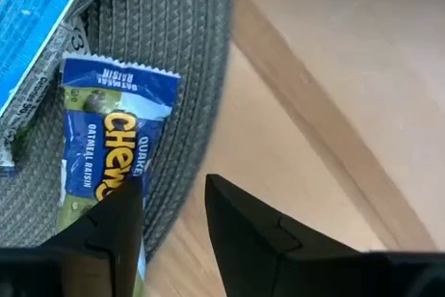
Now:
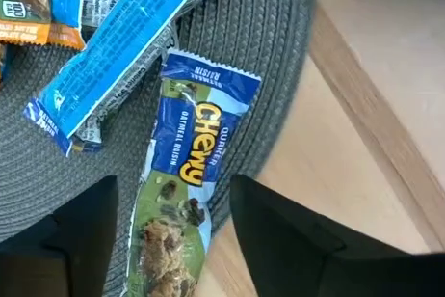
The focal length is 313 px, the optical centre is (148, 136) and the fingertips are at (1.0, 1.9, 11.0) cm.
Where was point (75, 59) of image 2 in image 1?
out of view
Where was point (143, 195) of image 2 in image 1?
[62, 223]
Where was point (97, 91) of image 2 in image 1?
out of view
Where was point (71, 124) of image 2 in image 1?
out of view
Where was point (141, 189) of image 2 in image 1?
[59, 216]
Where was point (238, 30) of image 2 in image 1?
[152, 21]
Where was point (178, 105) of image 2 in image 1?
[84, 118]
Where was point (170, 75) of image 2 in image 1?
[72, 83]
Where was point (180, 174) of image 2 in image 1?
[97, 196]
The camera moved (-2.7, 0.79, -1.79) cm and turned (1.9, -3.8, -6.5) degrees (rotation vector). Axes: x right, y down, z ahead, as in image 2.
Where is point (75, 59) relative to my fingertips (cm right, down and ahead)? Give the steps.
Same point in image 1: out of view, so can't triangulate
Depth ~ 14.6 cm
Right of the camera = (x - centre x) * depth / focal length = (75 - 148) * 14.6 / 313 = -3.4 cm
Down from the camera = (y - centre y) * depth / focal length = (59 - 136) * 14.6 / 313 = -3.6 cm
Offset = (right, down, depth) - fingertips = (-3.4, -3.6, 14.6) - (1.0, 1.9, 11.0) = (-4.4, -5.5, 3.6) cm
Is that point where the fingertips would close? no
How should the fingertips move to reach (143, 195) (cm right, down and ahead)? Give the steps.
Same point in image 1: (62, 223)
Lens distortion: small
With the camera's turn undone = (62, 223) rotated by (-1.9, 3.8, 6.5) degrees = (73, 224)
Shift in x = 73 - 143 = -70 px
Pixels from centre = 73 - 148 = -75 px
Depth = (focal length * move right - pixels from centre * move ahead) / shift = (313 * (-2.7) - (-75) * (-1.79)) / (-70) = (-845.1 - 134.25) / (-70) = -979.35 / (-70) = 14.0 cm
Right of the camera = (x - centre x) * depth / focal length = (143 - 148) * 14.0 / 313 = -0.2 cm
Down from the camera = (y - centre y) * depth / focal length = (195 - 136) * 14.0 / 313 = 2.6 cm
Offset = (right, down, depth) - fingertips = (-0.2, 2.6, 14.0) - (1.0, 1.9, 11.0) = (-1.2, 0.7, 3.0) cm
Is that point where the fingertips would close? no
